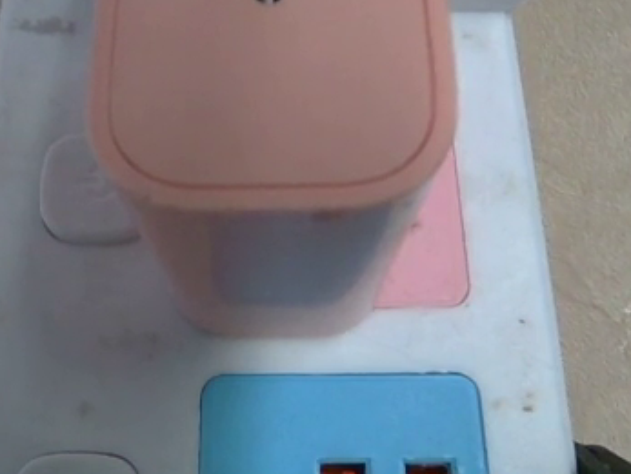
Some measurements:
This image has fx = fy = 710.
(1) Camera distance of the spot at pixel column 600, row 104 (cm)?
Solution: Approx. 16.4 cm.
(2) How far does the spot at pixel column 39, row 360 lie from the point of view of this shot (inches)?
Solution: Approx. 3.4 in.
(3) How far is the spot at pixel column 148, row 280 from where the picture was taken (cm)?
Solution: Approx. 9.1 cm.
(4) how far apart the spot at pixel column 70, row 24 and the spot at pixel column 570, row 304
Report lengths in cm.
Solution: Approx. 11.3 cm.
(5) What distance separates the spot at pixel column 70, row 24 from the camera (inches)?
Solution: Approx. 4.1 in.
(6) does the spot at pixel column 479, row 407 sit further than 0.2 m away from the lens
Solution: No.
